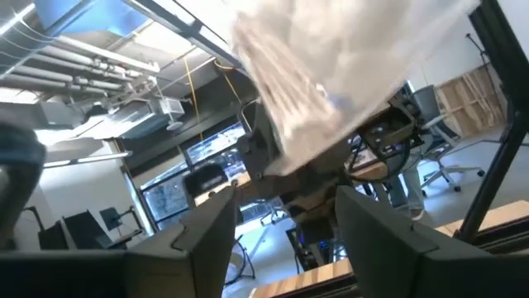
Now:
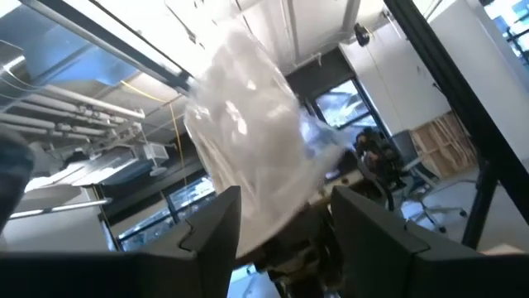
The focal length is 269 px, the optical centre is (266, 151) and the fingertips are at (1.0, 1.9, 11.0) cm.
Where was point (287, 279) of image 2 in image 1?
[306, 215]
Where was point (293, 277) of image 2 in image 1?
[311, 215]
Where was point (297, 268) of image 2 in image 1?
[317, 204]
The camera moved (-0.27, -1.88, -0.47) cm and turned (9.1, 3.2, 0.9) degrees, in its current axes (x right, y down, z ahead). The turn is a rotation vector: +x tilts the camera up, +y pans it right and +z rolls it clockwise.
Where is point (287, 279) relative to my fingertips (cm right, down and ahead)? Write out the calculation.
Same point in image 1: (306, 215)
Lens distortion: small
Without the rotation = (306, 215) rotated by (-9.1, -3.2, -0.9) degrees = (294, 261)
Parallax in y = 261 - 279 = -18 px
Pixels from centre = 261 - 151 = 110 px
Depth = (focal length * move down - pixels from centre * move ahead) / parallax = (269 * (-1.88) - 110 * (-0.47)) / (-18) = (-505.72 - (-51.7)) / (-18) = -454.02 / (-18) = 25.2 cm
Right of the camera = (x - centre x) * depth / focal length = (287 - 266) * 25.2 / 269 = 2.0 cm
Down from the camera = (y - centre y) * depth / focal length = (279 - 151) * 25.2 / 269 = 12.0 cm
From the fingertips = (right, down, depth) - fingertips = (2.0, 12.0, 25.2) - (1.0, 1.9, 11.0) = (1.0, 10.1, 14.2) cm
Would closing now pinch that exact spot? no
